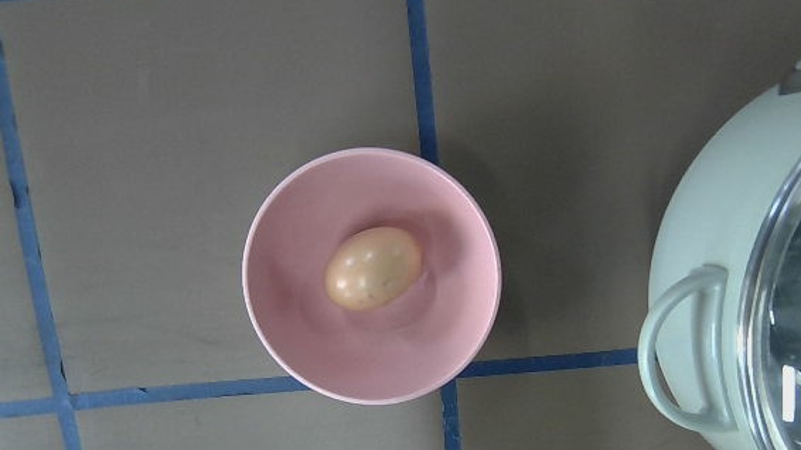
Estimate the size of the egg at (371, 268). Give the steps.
Real span ≈ 5.6 cm
Edge pixels: (337, 303), (408, 232)
Span in the image = √((408 − 337)² + (303 − 232)²) = 100 px
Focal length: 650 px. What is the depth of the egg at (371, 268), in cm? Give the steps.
Depth = focal length × real span ÷ span in the image = 650 × 5.6 ÷ 100 = 36.4 cm
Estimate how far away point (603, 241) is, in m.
0.396
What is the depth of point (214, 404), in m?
0.409
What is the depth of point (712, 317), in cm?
29.3
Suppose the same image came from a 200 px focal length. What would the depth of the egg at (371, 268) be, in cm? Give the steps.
Depth = focal length × real span ÷ span in the image = 200 × 5.6 ÷ 100 = 11.2 cm
